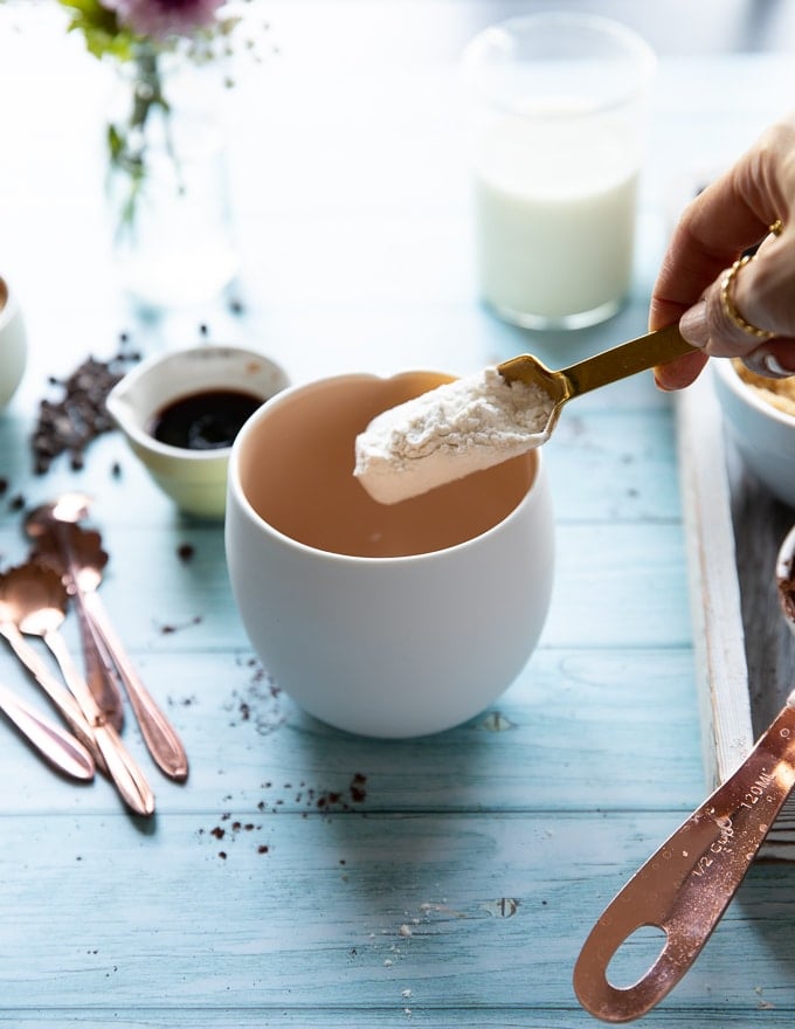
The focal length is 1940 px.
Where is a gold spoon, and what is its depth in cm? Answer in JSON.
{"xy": [595, 367], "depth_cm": 53.7}
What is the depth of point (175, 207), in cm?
74.8
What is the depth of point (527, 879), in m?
0.567
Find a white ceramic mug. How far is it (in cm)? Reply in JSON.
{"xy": [380, 568], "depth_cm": 53.5}
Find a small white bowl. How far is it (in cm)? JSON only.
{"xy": [175, 386], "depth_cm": 68.6}
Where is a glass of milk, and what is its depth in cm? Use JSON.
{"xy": [557, 165], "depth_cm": 73.5}
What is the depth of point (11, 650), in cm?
63.0
